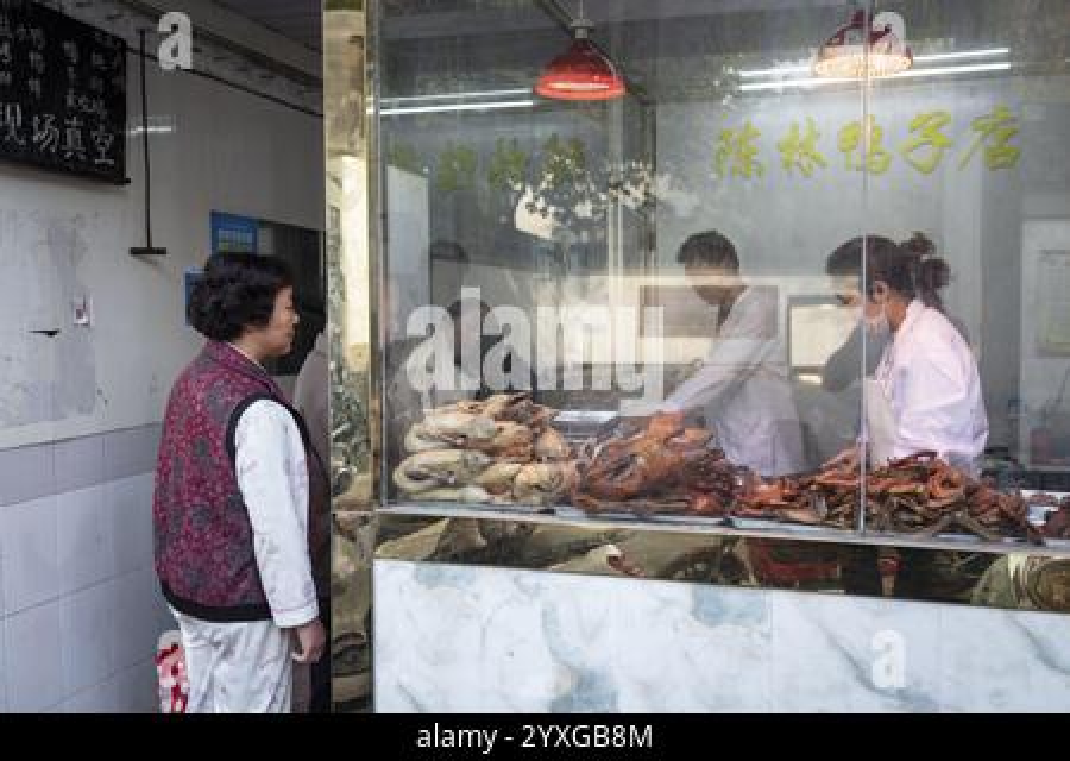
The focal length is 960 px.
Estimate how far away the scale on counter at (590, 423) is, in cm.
282.5
